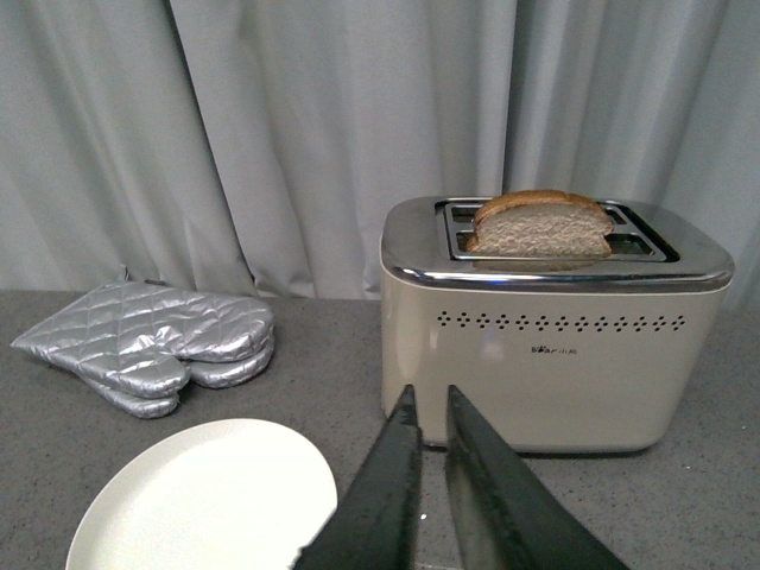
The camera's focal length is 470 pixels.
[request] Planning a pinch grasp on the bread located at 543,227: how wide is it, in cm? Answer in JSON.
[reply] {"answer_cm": 4.8}
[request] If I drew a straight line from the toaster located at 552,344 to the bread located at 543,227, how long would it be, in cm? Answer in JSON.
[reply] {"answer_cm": 8.4}
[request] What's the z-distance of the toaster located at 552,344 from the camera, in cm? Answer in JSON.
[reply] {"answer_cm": 33.9}
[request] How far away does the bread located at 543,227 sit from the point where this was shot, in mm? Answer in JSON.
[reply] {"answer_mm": 331}
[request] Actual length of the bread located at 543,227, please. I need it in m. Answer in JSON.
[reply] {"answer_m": 0.095}
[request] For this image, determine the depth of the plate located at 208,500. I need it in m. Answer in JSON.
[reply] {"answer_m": 0.378}
